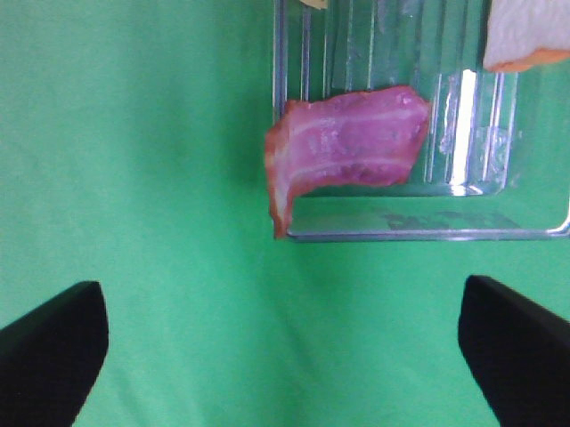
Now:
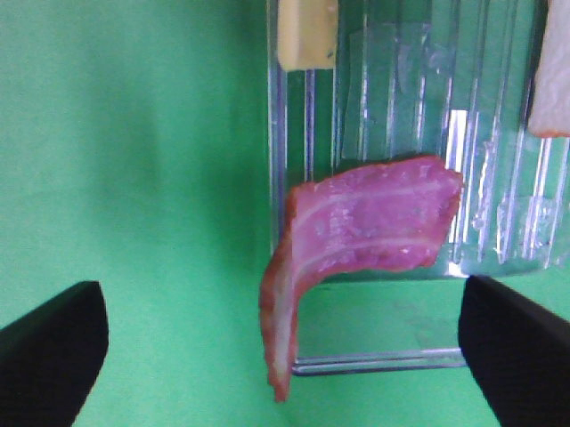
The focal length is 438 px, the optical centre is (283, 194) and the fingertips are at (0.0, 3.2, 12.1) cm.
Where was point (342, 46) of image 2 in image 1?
out of view
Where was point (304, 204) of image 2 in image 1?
[299, 118]
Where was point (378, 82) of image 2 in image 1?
[361, 23]
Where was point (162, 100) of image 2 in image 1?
[187, 31]
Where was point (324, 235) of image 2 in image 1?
[316, 150]
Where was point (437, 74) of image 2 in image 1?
[410, 18]
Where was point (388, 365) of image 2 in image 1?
[365, 237]
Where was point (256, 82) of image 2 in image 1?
[262, 20]
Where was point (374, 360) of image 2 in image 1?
[354, 235]
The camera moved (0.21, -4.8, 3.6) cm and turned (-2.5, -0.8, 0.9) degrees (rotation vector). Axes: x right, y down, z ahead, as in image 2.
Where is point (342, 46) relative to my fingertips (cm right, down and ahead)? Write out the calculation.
Match in image 1: out of view, so can't triangulate
Depth by eye ≈ 16.7 cm
Right of the camera = (x - centre x) * depth / focal length = (342 - 283) * 16.7 / 438 = 2.2 cm
Down from the camera = (y - centre y) * depth / focal length = (46 - 194) * 16.7 / 438 = -5.6 cm
Offset = (right, down, depth) - fingertips = (2.2, -5.6, 16.7) - (0.0, 3.2, 12.1) = (2.2, -8.8, 4.6) cm
Would closing now pinch that exact spot? no
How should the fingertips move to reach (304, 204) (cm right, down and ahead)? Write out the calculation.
Match in image 1: (299, 118)
Lens distortion: small
Without the rotation = (299, 118) rotated by (2.5, 0.8, -0.9) degrees = (304, 98)
Shift in y = 98 - 204 = -106 px
Pixels from centre = 98 - 194 = -96 px
Depth = (focal length * move down - pixels from centre * move ahead) / shift = (438 * (-4.8) - (-96) * 3.6) / (-106) = (-2102.4 - (-345.6)) / (-106) = -1756.8 / (-106) = 16.6 cm
Right of the camera = (x - centre x) * depth / focal length = (304 - 283) * 16.6 / 438 = 0.8 cm
Down from the camera = (y - centre y) * depth / focal length = (204 - 194) * 16.6 / 438 = 0.4 cm
Offset = (right, down, depth) - fingertips = (0.8, 0.4, 16.6) - (0.0, 3.2, 12.1) = (0.8, -2.8, 4.5) cm
Would closing now pinch that exact spot? no
